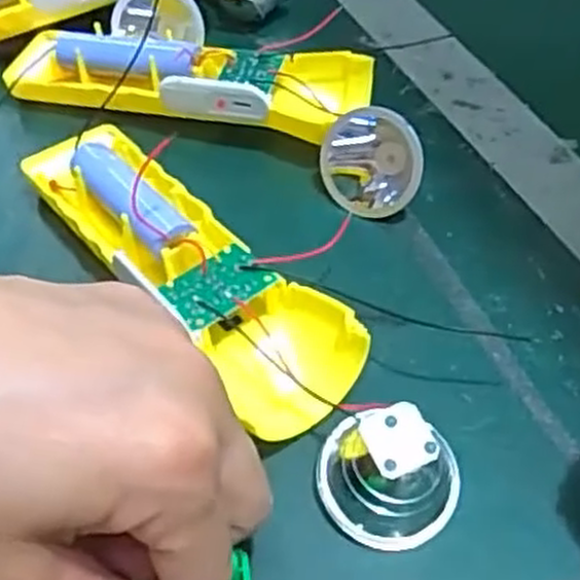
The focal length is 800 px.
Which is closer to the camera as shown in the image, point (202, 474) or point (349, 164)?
point (202, 474)

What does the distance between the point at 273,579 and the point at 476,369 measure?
0.102 m

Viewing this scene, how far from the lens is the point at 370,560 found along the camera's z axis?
24.4 cm

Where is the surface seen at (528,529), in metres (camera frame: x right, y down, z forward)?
(0.074, 0.074, 0.249)

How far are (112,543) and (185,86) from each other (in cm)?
20.2

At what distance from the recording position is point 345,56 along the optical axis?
0.365m

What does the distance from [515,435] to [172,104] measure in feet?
0.667

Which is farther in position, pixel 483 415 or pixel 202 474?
pixel 483 415

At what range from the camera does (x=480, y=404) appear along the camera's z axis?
0.915 feet

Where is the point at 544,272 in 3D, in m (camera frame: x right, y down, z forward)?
(0.102, -0.007, 0.316)

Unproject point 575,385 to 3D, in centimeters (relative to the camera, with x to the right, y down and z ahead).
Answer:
(10.2, 3.4, 28.3)

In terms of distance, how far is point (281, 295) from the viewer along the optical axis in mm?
286

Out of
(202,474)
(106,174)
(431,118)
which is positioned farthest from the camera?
(431,118)

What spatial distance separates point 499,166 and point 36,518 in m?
0.258

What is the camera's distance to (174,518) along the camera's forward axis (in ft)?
0.589

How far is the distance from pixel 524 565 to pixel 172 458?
0.417ft

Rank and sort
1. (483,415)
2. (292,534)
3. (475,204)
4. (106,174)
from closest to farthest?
(292,534) < (483,415) < (106,174) < (475,204)

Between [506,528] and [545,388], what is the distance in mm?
56

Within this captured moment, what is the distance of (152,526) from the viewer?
17.9 cm

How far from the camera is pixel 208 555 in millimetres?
189

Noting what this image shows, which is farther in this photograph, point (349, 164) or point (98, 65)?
point (98, 65)

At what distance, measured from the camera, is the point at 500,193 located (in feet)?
1.137

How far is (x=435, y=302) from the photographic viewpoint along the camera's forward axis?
307mm
